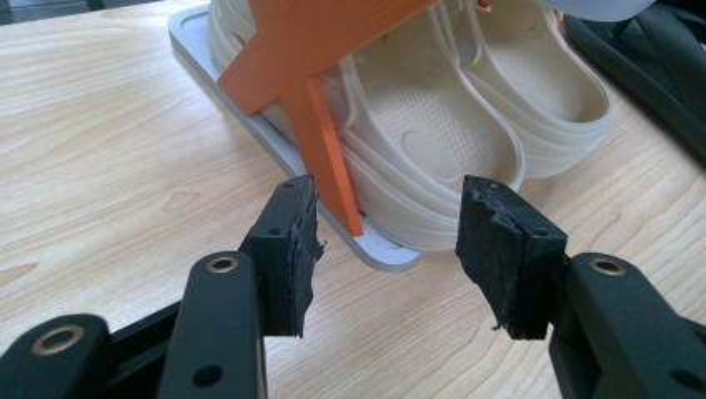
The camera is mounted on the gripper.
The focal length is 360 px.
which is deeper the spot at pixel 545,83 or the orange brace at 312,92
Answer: It would be the spot at pixel 545,83.
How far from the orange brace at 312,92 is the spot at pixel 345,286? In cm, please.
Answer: It's about 10.6 centimeters.
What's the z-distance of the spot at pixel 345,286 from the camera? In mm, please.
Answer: It's 202 millimeters away.
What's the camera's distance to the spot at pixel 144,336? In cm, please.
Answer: Maybe 6.6 centimeters.
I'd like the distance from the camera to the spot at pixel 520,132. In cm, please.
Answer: Looks like 21.7 centimeters.
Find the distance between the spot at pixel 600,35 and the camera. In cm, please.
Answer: 36.1 centimeters from the camera.
